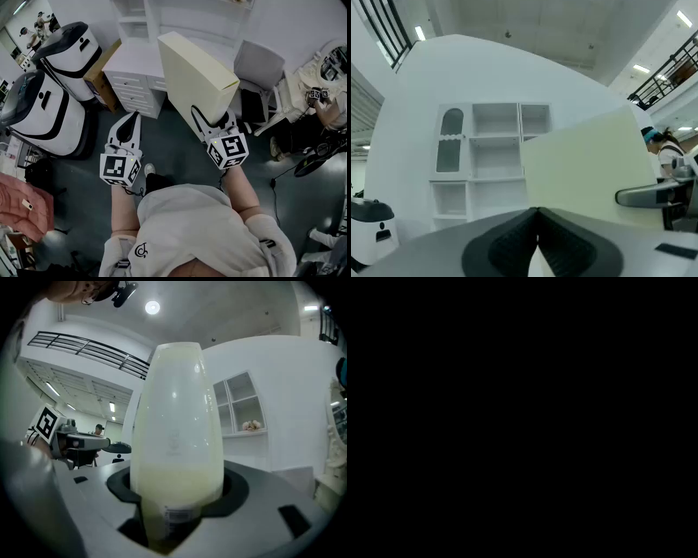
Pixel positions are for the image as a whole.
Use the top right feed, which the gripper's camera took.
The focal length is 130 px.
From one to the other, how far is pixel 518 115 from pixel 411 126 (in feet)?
3.565

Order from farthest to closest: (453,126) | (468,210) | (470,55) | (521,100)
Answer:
(470,55) > (521,100) > (453,126) > (468,210)

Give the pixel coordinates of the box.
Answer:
(591, 167)

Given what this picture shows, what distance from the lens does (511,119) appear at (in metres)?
1.287

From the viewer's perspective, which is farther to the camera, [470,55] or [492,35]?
[492,35]

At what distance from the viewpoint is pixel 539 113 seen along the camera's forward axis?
1224 millimetres

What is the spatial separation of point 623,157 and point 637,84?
691.2 centimetres

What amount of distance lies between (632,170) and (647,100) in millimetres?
5507

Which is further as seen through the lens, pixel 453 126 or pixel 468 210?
pixel 453 126

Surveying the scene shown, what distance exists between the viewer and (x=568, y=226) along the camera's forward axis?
0.235ft

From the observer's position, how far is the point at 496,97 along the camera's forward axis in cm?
137.4

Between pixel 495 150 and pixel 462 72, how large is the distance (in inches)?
42.29

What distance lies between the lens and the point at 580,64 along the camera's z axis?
4.666 meters

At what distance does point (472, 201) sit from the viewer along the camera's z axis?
0.871m

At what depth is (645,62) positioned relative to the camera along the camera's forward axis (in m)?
3.489

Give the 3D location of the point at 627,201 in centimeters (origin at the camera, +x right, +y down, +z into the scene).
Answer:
(15.4, 9.5, 15.4)

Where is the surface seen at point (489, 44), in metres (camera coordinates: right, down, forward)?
(-0.545, -1.429, 1.765)

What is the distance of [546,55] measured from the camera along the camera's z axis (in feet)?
14.292
